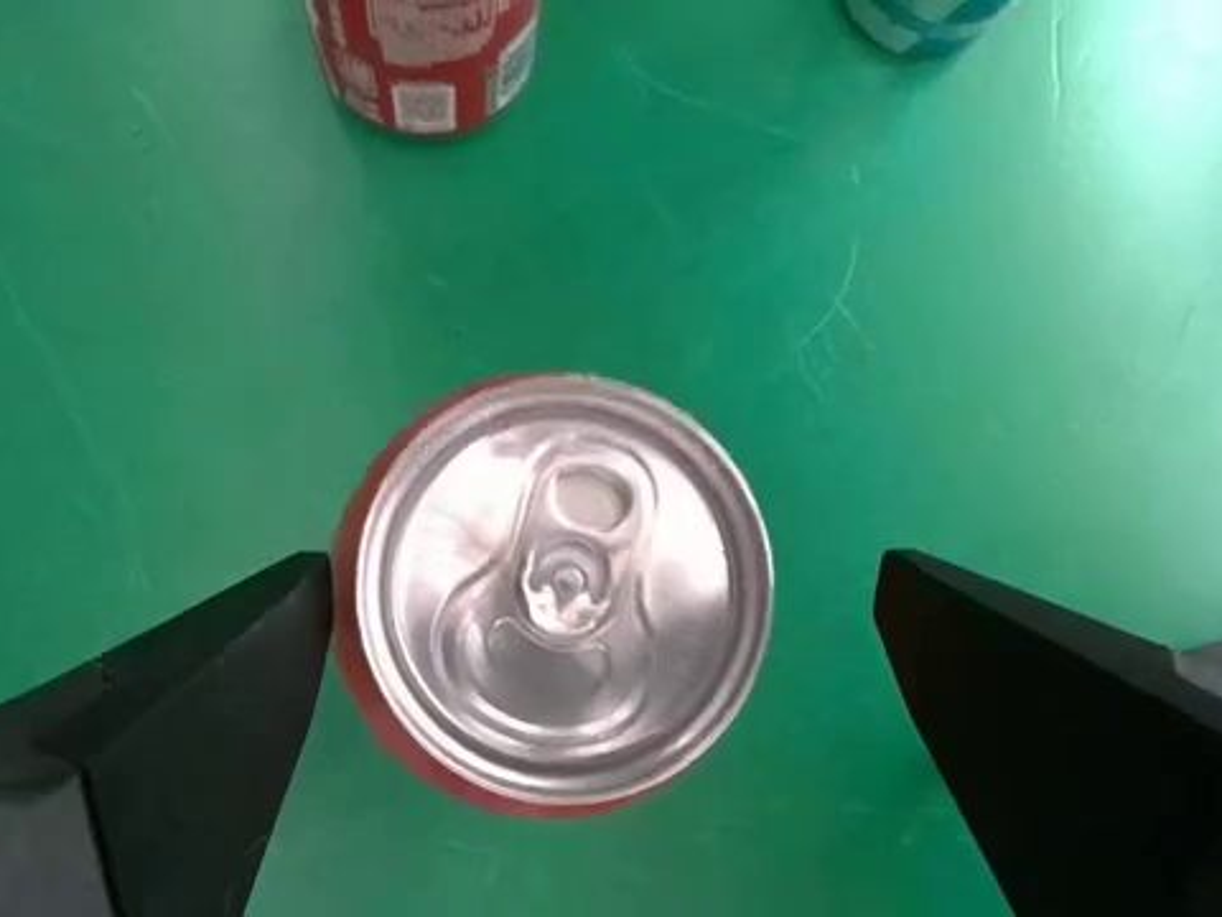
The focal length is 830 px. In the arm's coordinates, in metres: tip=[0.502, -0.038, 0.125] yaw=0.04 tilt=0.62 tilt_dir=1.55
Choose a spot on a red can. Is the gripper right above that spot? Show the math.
Red can: pixel (563, 587)
Going straight down, the gripper lands at: (624, 593)
Offset right in the picture: about -0.009 m
Offset up in the picture: about 0.000 m
Picture right, in the arm's axes = (cos(yaw), sin(yaw)) = (cos(0.04), sin(0.04)) = (0.999, 0.040)
Picture up, in the arm's axes = (-sin(yaw), cos(yaw)) = (-0.040, 0.999)
Move = offset right * picture right + offset up * picture up = -0.009 * (0.999, 0.040) + 0.000 * (-0.040, 0.999) = (-0.009, 0.000) m
Goal = tip + move = (0.502, -0.038) + (-0.009, 0.000) = (0.493, -0.038) m
Distance to move = sqrt((-0.009)^2 + 0.000^2) = 0.009 m
Lined up (within 0.02 m)? 0.009 < 0.02, so yes
